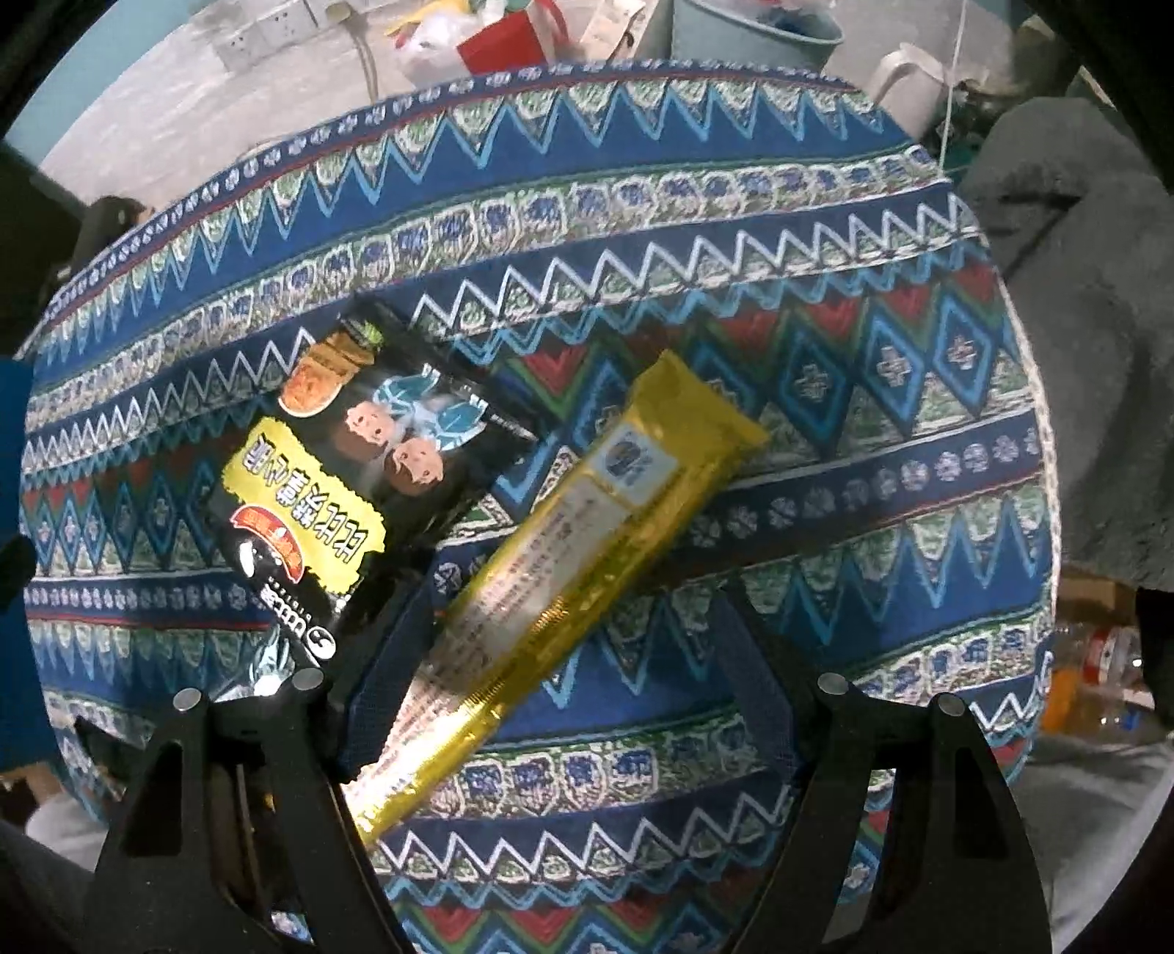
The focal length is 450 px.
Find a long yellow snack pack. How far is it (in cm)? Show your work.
Location: (556, 572)
Edge pixels: (487, 563), (575, 644)
Span in pixels = √((575 − 487)² + (644 − 563)²) = 120 px
Real span ≈ 3.1 cm
Distance from the camera = focal length × real span ÷ span in pixels = 450 × 3.1 ÷ 120 = 11.6 cm
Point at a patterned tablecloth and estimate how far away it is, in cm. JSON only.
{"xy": [808, 308], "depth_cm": 14.3}
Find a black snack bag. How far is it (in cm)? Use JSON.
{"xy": [345, 470], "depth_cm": 12.4}
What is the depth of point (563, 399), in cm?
15.2
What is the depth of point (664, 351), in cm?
14.0
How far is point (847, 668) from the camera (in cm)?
12.9
